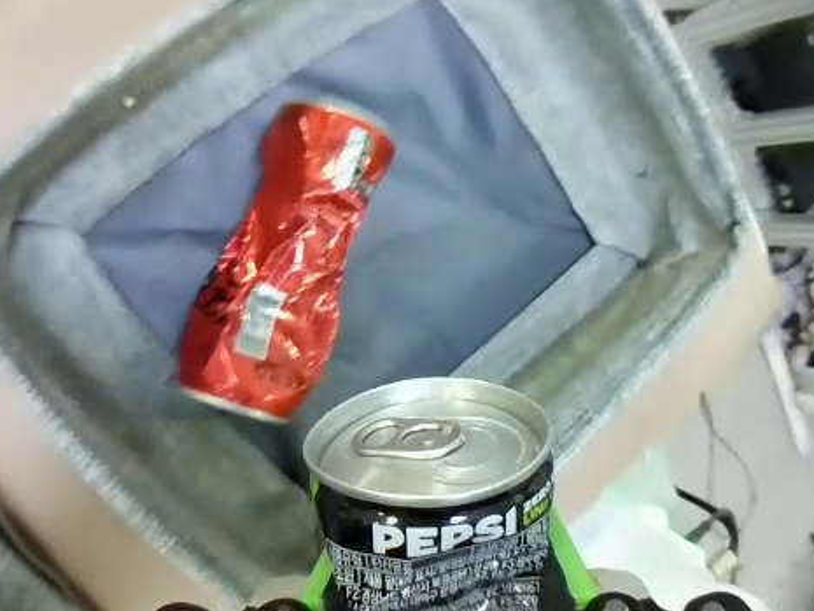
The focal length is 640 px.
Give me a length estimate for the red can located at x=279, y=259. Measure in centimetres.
About 12.0 centimetres
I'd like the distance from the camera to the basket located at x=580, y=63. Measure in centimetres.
About 29.2 centimetres
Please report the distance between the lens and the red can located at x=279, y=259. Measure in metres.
About 0.234 metres
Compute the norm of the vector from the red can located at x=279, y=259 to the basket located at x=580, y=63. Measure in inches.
About 7.4 inches
